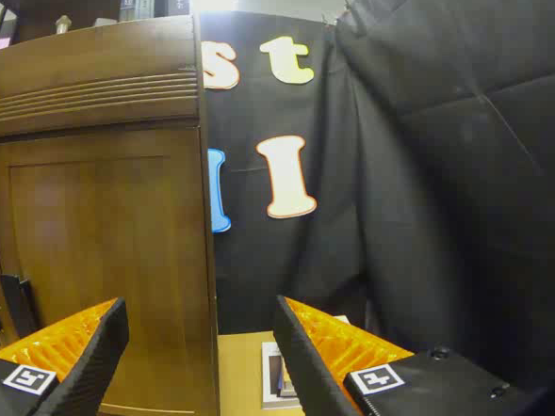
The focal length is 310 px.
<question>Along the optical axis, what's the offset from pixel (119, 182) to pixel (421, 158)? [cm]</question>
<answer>52.0</answer>
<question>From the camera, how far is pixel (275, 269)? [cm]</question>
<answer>102.5</answer>
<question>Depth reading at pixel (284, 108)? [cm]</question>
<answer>104.7</answer>
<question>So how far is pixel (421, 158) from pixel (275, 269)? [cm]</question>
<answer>61.8</answer>
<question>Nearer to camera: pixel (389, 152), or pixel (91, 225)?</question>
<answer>pixel (91, 225)</answer>
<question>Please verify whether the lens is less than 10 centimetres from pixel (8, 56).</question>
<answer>No</answer>
